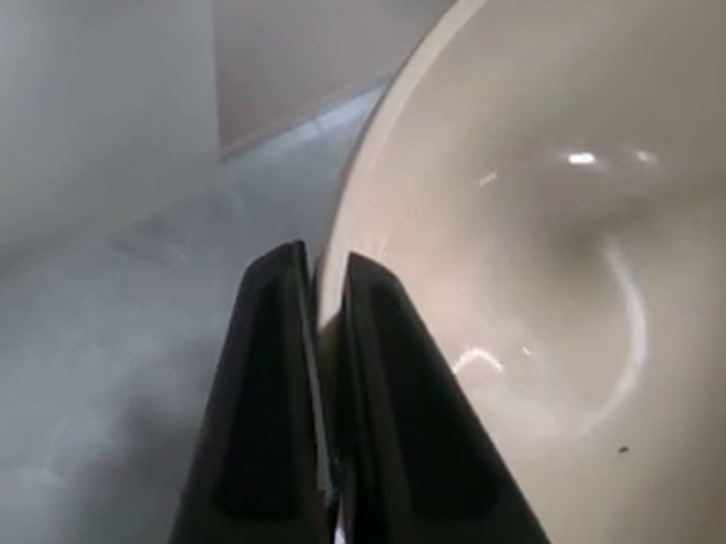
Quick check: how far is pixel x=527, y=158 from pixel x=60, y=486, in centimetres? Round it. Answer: 61 centimetres.
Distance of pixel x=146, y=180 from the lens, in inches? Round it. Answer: 22 inches.
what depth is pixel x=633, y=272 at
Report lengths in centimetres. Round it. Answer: 18 centimetres.
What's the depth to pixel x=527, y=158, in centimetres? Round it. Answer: 17 centimetres.
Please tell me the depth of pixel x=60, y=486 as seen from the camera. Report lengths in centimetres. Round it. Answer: 66 centimetres.
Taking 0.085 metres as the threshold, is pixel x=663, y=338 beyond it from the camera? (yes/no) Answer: Yes.
